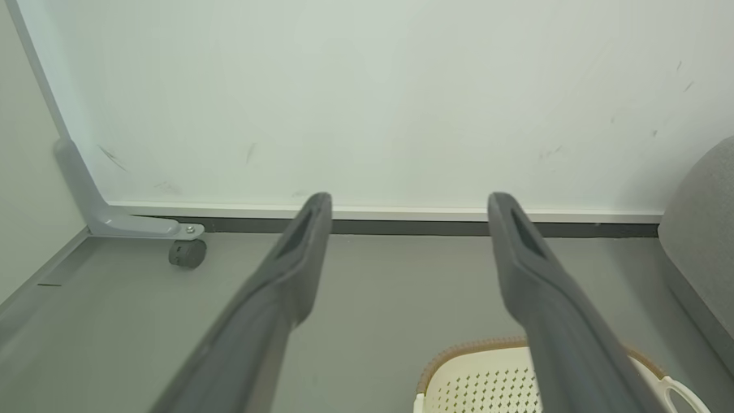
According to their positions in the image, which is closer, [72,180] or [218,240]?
[72,180]

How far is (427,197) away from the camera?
795 mm

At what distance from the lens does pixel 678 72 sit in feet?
2.02

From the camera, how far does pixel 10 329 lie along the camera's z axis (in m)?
0.67

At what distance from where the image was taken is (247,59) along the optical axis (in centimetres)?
66.3

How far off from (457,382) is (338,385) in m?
0.19

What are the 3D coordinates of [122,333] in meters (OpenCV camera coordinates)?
(-0.395, 0.206, 0.675)

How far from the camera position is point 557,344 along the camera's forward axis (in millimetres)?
68

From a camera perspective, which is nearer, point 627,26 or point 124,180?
point 627,26

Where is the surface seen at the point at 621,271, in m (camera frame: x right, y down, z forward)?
(0.516, 0.133, 0.741)

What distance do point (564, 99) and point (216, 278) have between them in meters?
0.72

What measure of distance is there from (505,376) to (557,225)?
428 millimetres

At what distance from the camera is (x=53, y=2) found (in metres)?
0.63

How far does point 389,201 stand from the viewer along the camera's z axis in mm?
805

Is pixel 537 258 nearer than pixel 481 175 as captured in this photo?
Yes

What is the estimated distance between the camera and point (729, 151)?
0.53m

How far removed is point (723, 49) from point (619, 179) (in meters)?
0.28

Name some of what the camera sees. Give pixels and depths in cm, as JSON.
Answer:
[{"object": "basket", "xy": [487, 402], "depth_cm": 51.6}]
